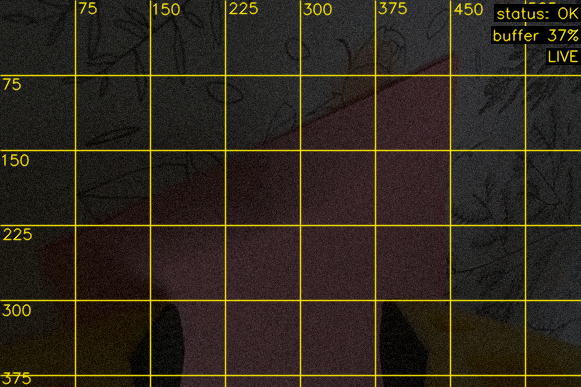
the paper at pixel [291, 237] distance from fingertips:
1.8 cm.
